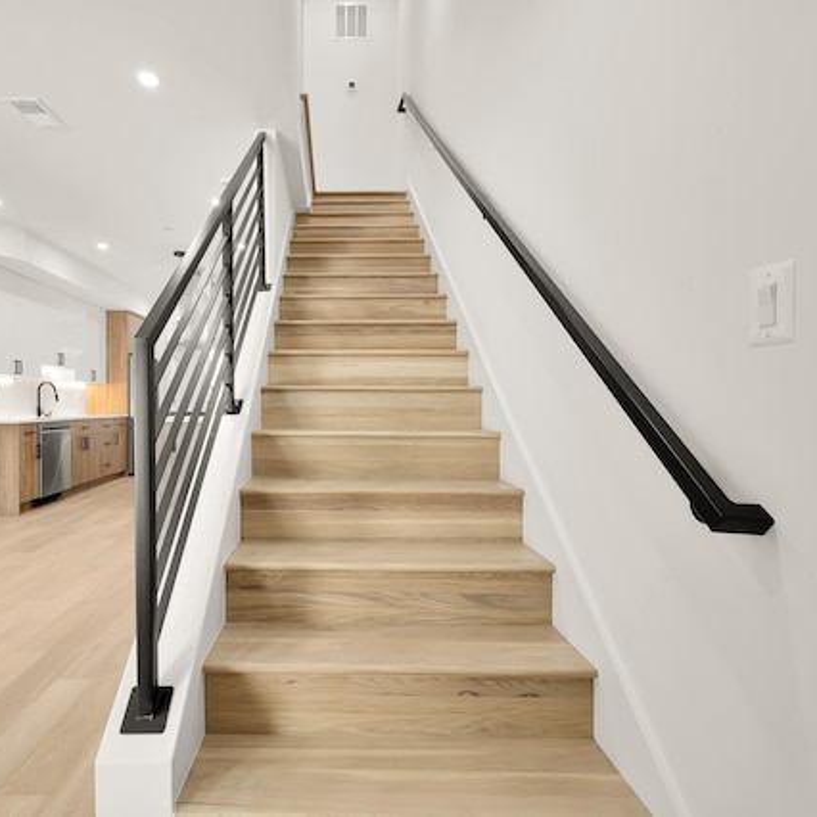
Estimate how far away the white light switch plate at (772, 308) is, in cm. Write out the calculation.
Edge pixels: (773, 263), (772, 344)
True size: about 12.6 cm
Apparent size = sqrt((773 - 772)^2 + (344 - 263)^2) = 81 px
Focal length: about 580 px
Distance from the camera = focal length * true size / apparent size = 580 * 12.6 / 81 = 90.2 cm
